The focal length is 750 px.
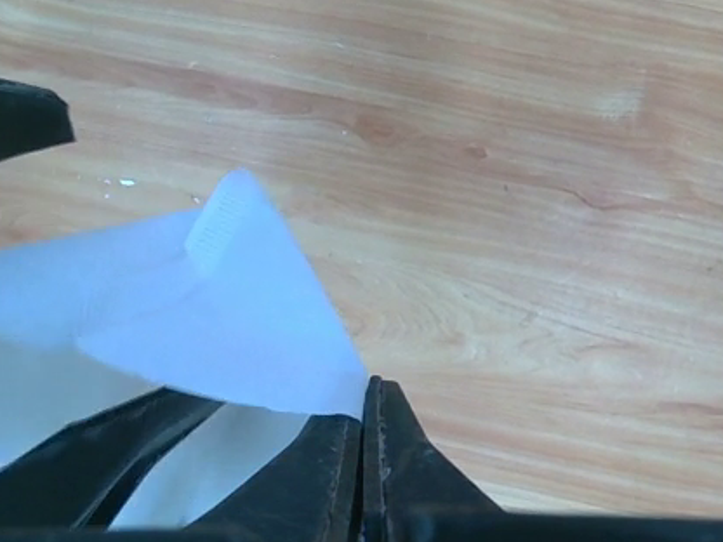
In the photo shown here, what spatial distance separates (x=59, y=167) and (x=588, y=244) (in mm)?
269

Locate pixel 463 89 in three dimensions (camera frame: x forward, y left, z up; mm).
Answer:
(351, -47, 84)

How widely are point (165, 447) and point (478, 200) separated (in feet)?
0.796

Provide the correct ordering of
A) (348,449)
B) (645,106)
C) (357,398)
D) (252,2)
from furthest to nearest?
(252,2), (645,106), (357,398), (348,449)

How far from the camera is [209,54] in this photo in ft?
1.211

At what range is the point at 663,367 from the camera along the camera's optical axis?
0.351 m

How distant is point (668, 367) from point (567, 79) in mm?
143

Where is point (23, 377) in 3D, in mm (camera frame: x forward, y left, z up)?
(165, 75, -24)

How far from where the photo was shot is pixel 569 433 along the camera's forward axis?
36.2 cm

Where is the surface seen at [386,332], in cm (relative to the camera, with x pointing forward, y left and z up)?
(37.1, -1.3, -3.1)

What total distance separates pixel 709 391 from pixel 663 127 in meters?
0.125

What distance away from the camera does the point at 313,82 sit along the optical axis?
36.2cm

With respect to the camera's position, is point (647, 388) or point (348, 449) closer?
point (348, 449)

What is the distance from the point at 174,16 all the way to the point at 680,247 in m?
0.265

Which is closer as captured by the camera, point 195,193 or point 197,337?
point 197,337

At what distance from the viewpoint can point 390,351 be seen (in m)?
0.372

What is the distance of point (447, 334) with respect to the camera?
1.201 feet

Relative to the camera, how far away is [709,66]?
33.2 centimetres

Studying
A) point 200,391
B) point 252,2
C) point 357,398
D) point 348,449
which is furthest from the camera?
point 252,2

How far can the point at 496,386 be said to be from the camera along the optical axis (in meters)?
0.365

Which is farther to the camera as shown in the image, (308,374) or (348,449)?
(308,374)

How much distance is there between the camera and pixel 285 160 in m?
0.369

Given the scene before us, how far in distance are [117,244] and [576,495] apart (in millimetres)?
283
